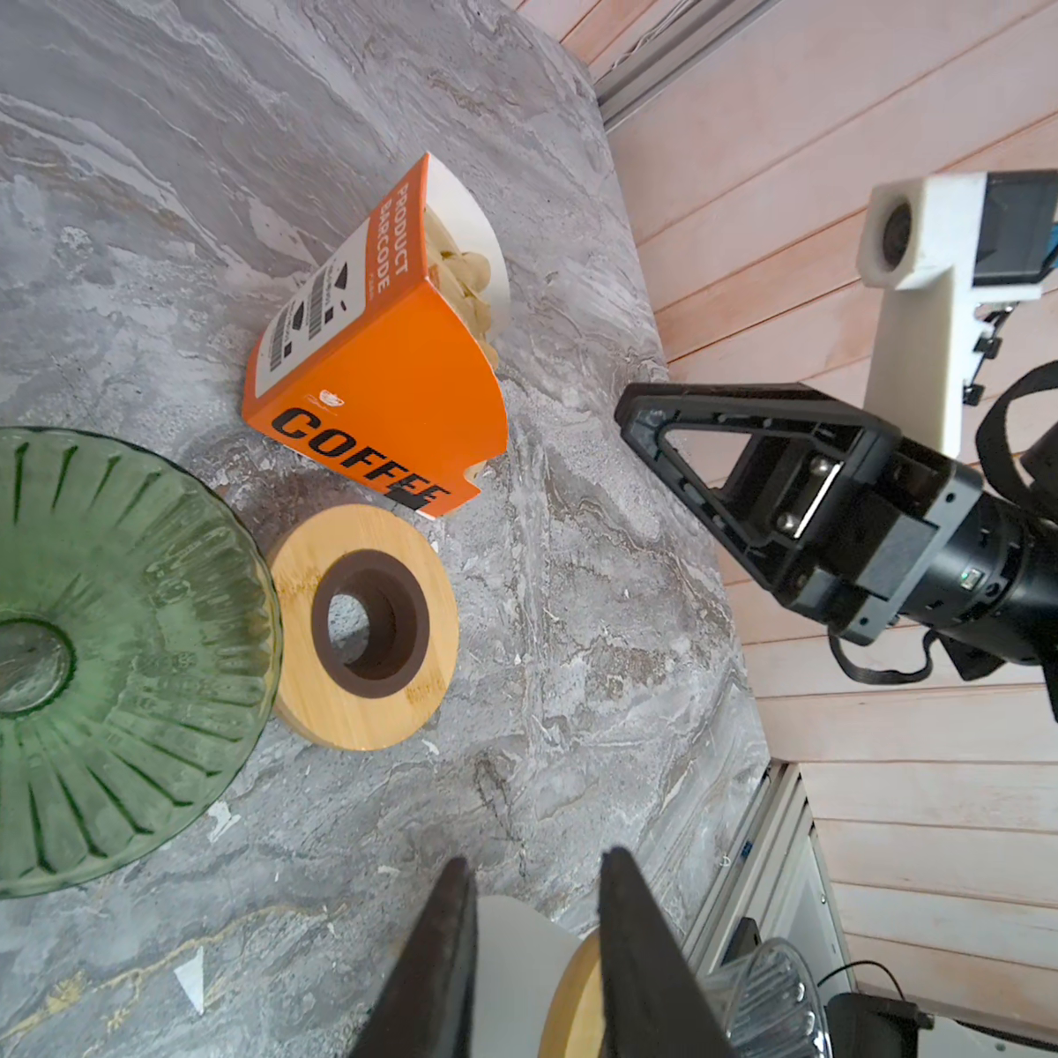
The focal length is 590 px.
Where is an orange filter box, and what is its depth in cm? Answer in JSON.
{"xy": [369, 383], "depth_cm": 22.9}
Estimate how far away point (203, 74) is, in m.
0.27
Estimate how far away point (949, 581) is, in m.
0.23
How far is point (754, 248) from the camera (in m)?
0.61
